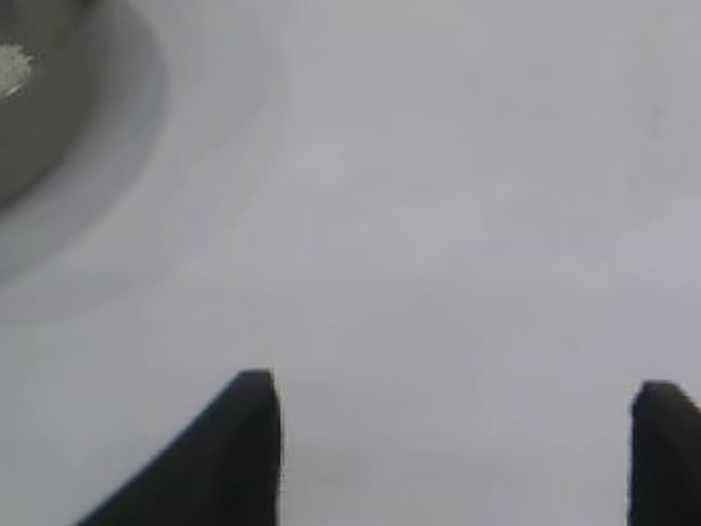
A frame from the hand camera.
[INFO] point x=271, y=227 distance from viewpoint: 43cm
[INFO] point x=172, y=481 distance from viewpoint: 10cm
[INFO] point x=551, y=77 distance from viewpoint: 47cm
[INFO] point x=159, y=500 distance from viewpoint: 9cm
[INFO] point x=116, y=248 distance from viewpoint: 43cm
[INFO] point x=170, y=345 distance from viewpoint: 40cm
